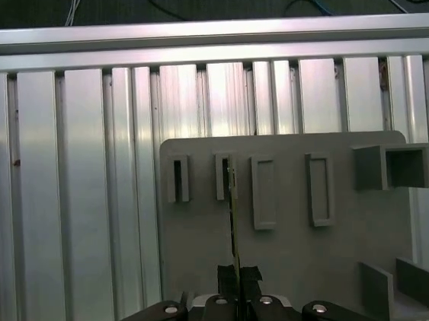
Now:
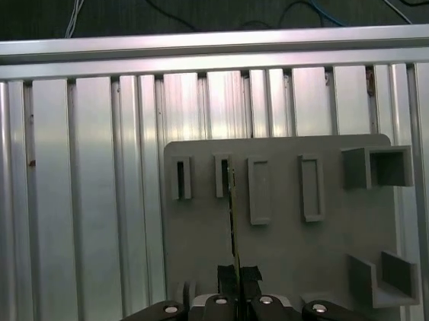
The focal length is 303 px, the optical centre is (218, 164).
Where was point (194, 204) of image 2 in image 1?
[193, 206]
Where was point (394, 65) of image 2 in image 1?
[409, 57]
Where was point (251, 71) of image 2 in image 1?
[255, 63]
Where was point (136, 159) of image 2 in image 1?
[130, 157]
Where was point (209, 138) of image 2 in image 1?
[209, 135]
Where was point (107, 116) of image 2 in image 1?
[99, 111]
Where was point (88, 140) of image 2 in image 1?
[78, 137]
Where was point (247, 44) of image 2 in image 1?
[250, 34]
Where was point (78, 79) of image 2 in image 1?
[66, 71]
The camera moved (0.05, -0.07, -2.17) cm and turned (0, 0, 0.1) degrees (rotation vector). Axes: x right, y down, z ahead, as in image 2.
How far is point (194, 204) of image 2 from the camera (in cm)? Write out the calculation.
In image 1: (193, 206)
Lens distortion: small
Without the rotation = (193, 206) rotated by (0, 0, -0.1) degrees = (193, 206)
Disparity in y = 206 - 204 = 2 px, too small to triangulate
Depth ≈ 26.7 cm
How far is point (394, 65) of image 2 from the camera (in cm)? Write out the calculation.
In image 1: (409, 57)
Lens distortion: small
Without the rotation = (409, 57) rotated by (0, 0, -0.1) degrees = (409, 57)
Disparity in x = 409 - 394 = 15 px
Pixels from centre = 409 - 218 = 191 px
Depth = (focal length * move right - pixels from centre * move ahead) / disparity = (303 * 0.05 - 191 * (-2.17)) / 15 = (15.15 - (-414.47)) / 15 = 429.62 / 15 = 28.6 cm
